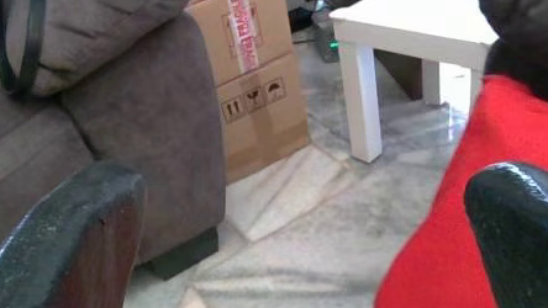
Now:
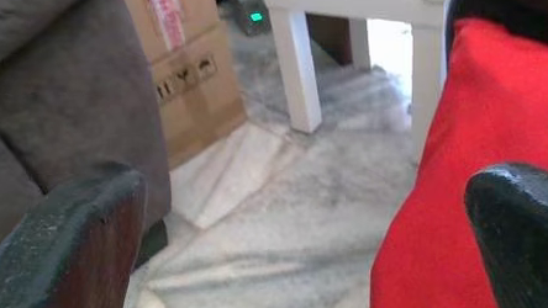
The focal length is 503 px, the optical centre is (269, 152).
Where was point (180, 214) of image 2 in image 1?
[234, 225]
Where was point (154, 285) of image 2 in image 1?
[200, 285]
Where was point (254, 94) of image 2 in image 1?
[322, 119]
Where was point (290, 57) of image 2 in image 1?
[354, 88]
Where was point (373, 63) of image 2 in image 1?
[443, 100]
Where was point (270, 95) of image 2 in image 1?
[337, 121]
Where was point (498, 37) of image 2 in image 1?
[515, 96]
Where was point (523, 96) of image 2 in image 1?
[523, 155]
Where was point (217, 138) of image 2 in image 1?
[280, 157]
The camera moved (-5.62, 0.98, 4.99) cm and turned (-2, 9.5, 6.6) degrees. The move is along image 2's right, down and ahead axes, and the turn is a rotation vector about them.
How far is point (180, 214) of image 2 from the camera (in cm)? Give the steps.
Match in image 1: (234, 225)
Lens distortion: small
Without the rotation = (234, 225) rotated by (2, -9.5, -6.6) degrees = (157, 217)
Parallax in x = 157 − 180 = -23 px
Pixels from centre = 157 − 269 = -112 px
Depth = (focal length × move right − pixels from centre × move ahead) / parallax = (503 × (-5.62) − (-112) × 4.99) / (-23) = (-2826.86 − (-558.88)) / (-23) = -2267.98 / (-23) = 98.6 cm
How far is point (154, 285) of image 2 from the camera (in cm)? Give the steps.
Match in image 1: (200, 285)
Lens distortion: small
Without the rotation = (200, 285) rotated by (2, -9.5, -6.6) degrees = (129, 283)
Parallax in x = 129 − 154 = -25 px
Pixels from centre = 129 − 269 = -140 px
Depth = (focal length × move right − pixels from centre × move ahead) / parallax = (503 × (-5.62) − (-140) × 4.99) / (-25) = (-2826.86 − (-698.6)) / (-25) = -2128.26 / (-25) = 85.1 cm
